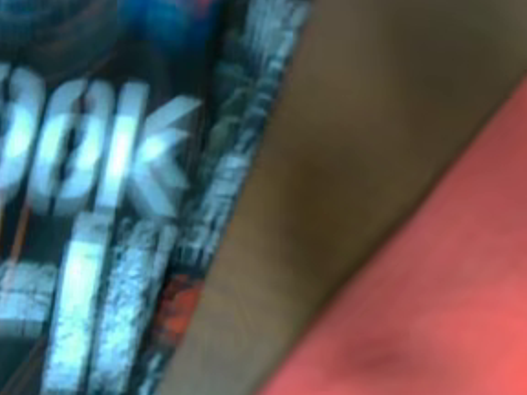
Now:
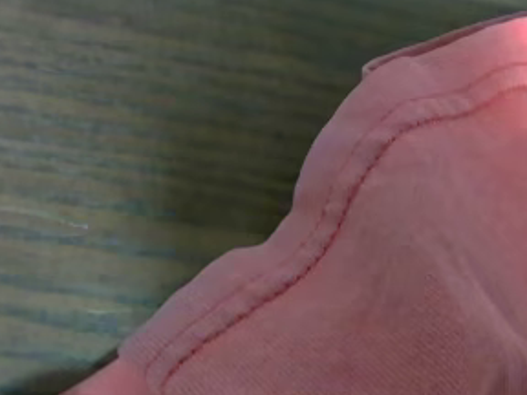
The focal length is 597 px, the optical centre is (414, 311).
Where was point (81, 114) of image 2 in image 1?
[447, 133]
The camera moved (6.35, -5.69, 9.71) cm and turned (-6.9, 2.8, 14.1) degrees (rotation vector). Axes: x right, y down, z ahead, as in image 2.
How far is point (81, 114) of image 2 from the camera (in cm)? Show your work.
Same point in image 1: (447, 133)
Lens distortion: small
Corrected for the turn = (447, 133) rotated by (6.9, -2.8, -14.1) degrees = (363, 53)
Parallax in x = 363 - 81 = 282 px
Pixels from centre = 363 - 414 = -51 px
Depth = (focal length · move right - pixels from centre · move ahead) / parallax = (597 · 6.35 - (-51) · 9.71) / 282 = (3790.95 - (-495.21)) / 282 = 4286.16 / 282 = 15.2 cm
